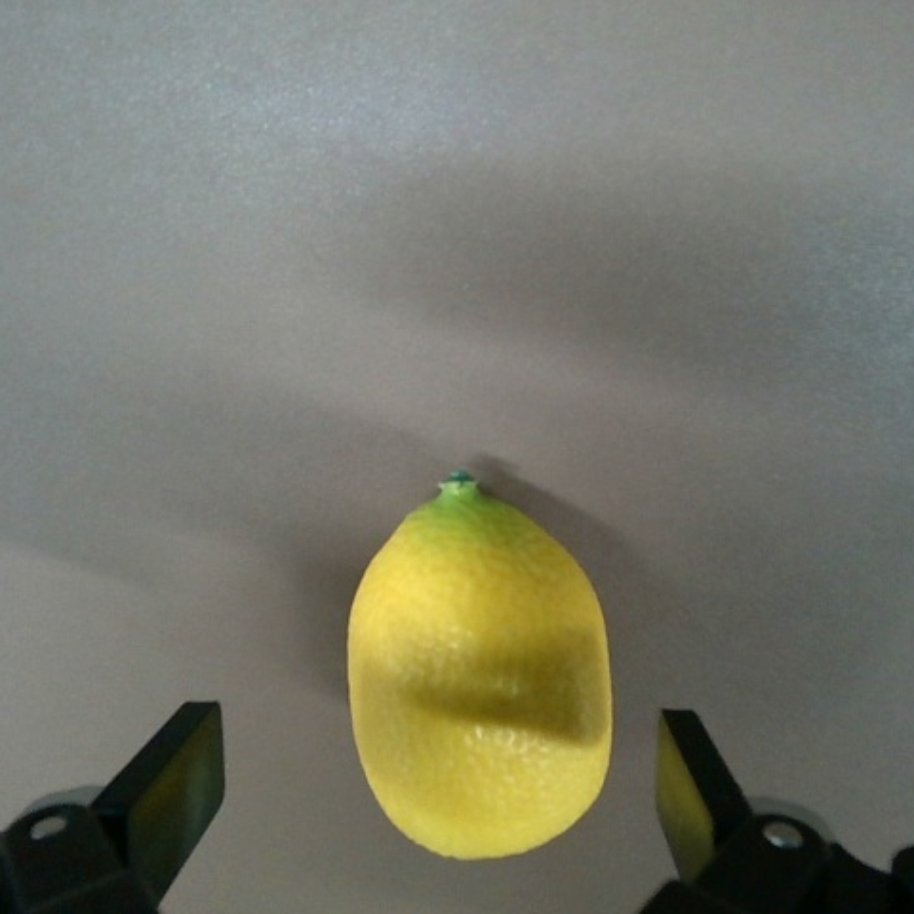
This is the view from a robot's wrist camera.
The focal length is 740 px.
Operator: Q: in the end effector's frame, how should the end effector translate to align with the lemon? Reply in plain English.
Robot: The horizontal and vertical correction to target the lemon is 0.3 inches to the right and 1.0 inches up.
